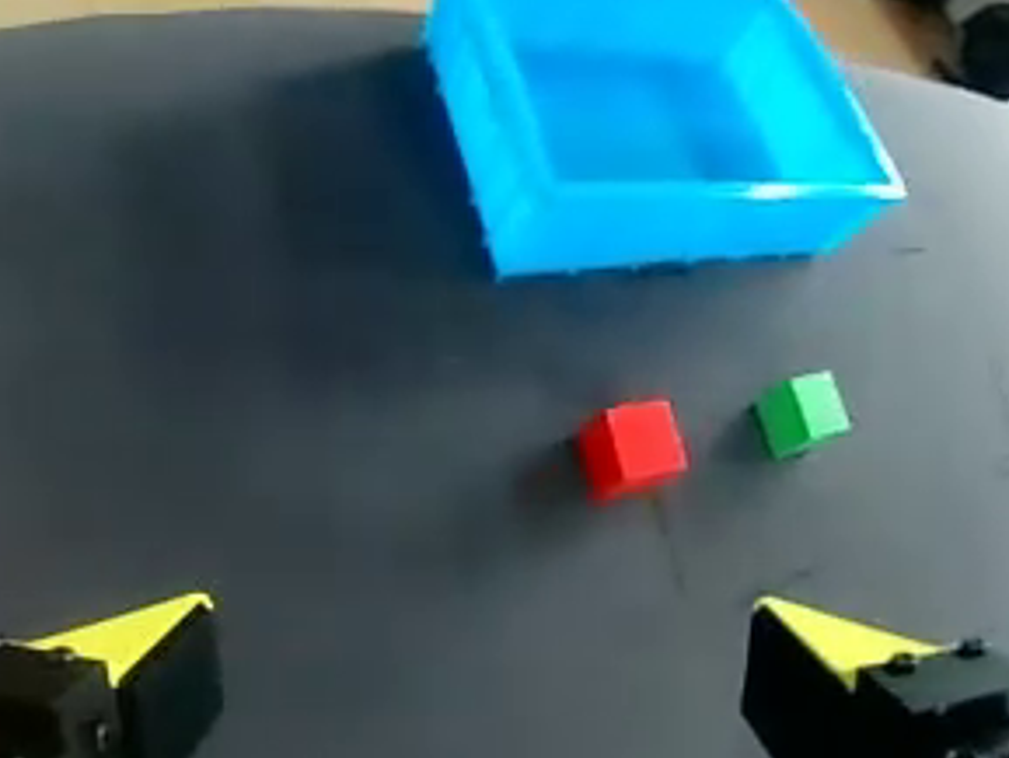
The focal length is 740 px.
Planning a pinch grasp on the red cube seen at [640, 448]: how wide is it?
About 45 mm
So how far away from us is the red cube seen at [640, 448] in this picture?
About 279 mm
